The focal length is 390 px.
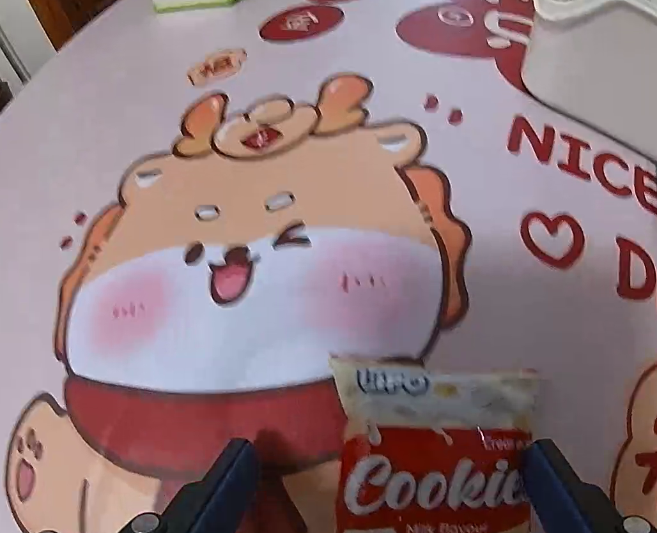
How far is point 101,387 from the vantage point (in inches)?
5.27

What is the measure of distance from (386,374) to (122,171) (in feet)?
0.565

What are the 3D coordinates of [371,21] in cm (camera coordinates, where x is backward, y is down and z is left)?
(-23.1, -17.0, -2.1)

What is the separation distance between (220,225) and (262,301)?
0.135 ft

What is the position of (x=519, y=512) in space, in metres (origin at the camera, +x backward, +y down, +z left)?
(-0.087, 0.070, -0.054)

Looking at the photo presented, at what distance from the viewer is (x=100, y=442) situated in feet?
0.406

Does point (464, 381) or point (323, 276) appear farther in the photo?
point (323, 276)

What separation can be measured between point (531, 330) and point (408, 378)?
2.15 inches

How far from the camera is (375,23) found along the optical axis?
0.229m

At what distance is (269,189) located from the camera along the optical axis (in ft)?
0.542

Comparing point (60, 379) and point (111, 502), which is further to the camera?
point (60, 379)

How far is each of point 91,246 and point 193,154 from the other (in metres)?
0.066

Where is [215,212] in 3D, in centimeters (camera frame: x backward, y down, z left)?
(-16.3, -2.4, 4.8)

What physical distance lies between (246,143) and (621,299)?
0.590 ft

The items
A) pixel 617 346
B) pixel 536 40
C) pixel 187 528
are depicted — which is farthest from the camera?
pixel 536 40

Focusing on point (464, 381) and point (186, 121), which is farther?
point (186, 121)

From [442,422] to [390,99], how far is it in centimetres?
15.5

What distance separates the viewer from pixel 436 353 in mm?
126

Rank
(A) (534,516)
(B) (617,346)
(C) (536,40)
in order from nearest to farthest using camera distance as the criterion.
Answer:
(A) (534,516) → (B) (617,346) → (C) (536,40)

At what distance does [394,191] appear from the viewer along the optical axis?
15.8 cm

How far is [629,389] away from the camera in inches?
4.33

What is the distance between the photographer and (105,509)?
0.111 m

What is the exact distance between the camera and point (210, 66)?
22.2cm
